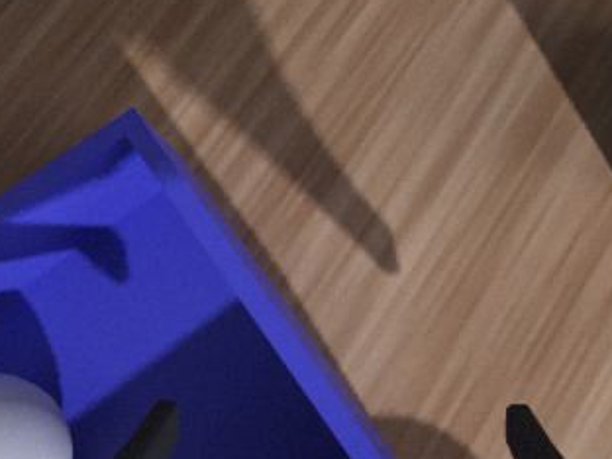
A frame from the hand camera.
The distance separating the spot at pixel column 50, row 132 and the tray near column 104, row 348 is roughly 6.4 centimeters.
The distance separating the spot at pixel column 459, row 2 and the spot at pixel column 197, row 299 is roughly 11.4 centimeters.
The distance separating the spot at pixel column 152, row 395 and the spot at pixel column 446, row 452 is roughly 7.5 centimeters.
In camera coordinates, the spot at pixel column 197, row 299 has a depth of 16.6 centimeters.
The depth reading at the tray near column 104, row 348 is 16.5 centimeters.
